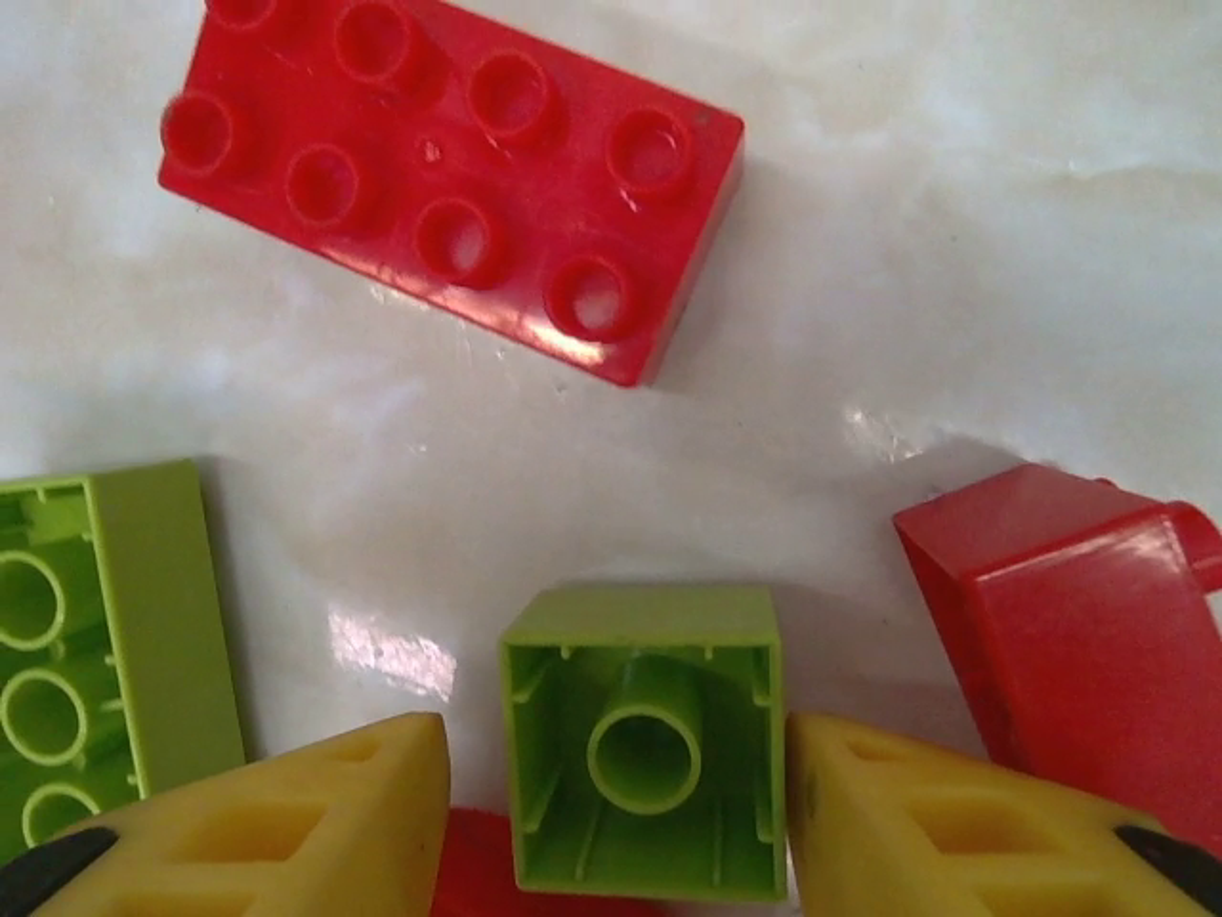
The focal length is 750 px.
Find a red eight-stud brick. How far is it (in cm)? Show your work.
Pixel: (449, 184)
Endpoints: (195, 49), (699, 259)
Apparent size = √((699 - 195)² + (259 - 49)²) = 546 px
Physical size ≈ 6.4 cm
Depth = focal length · physical size / apparent size = 750 · 6.4 / 546 = 8.8 cm
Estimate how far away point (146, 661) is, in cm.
10.1
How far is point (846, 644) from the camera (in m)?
0.10
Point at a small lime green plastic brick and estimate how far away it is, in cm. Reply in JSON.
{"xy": [648, 736], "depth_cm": 9.5}
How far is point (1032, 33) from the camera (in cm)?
9.1
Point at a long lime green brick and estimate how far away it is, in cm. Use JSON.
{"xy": [94, 652], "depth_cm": 10.3}
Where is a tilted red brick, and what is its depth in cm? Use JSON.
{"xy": [1070, 614], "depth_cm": 7.3}
